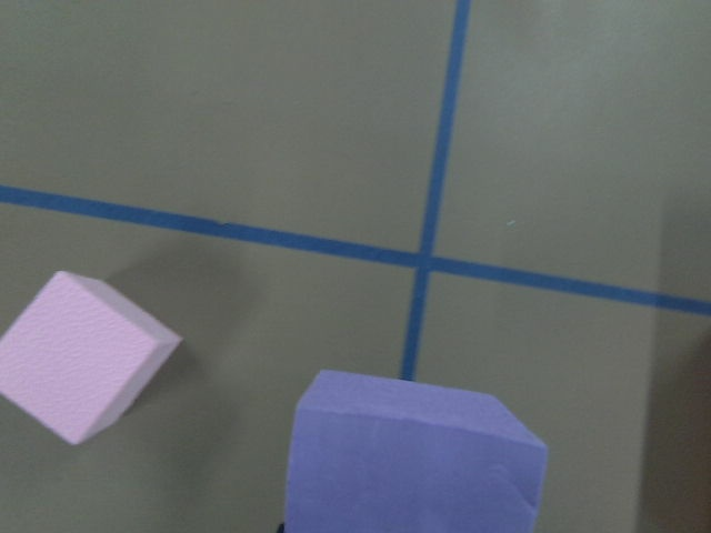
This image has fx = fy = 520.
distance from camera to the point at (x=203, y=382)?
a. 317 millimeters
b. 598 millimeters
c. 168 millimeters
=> a
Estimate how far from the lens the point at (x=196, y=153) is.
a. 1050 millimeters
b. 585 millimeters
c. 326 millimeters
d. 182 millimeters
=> c
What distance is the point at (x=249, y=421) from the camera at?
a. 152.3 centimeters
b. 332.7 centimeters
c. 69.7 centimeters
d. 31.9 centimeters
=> d
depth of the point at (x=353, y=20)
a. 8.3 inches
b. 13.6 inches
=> b
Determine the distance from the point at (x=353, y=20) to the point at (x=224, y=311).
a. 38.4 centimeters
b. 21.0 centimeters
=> b
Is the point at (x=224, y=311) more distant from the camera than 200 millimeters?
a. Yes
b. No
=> a
